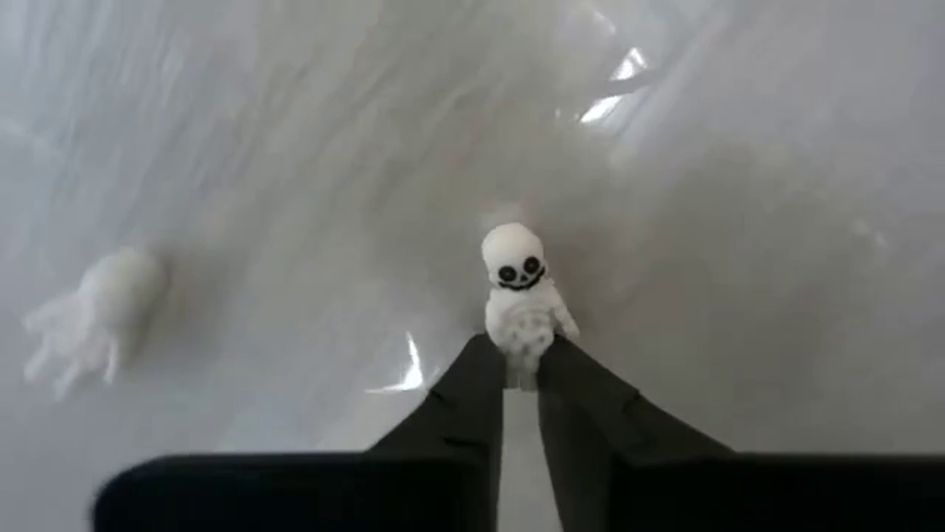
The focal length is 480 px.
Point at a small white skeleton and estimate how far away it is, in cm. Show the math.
Position in the image: (526, 311)
Opposite edges: (496, 228), (541, 355)
Size in pixels = √((541 − 496)² + (355 − 228)²) = 135 px
Physical size ≈ 2.6 cm
Distance = focal length × physical size ÷ size in pixels = 480 × 2.6 ÷ 135 = 9.2 cm
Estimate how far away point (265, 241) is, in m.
0.10
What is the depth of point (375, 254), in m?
0.10
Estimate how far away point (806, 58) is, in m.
0.09
